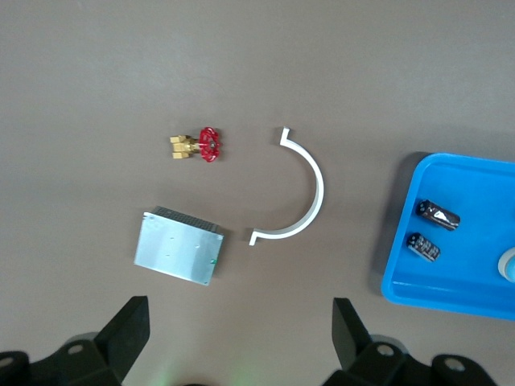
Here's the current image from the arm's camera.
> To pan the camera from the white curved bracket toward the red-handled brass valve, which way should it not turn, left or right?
right
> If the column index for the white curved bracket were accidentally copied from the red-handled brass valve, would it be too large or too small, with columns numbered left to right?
too small
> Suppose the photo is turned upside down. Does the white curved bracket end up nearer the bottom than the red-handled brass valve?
no
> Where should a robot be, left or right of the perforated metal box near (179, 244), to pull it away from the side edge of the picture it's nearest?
right
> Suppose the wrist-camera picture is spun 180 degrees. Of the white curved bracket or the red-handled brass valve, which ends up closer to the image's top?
the white curved bracket
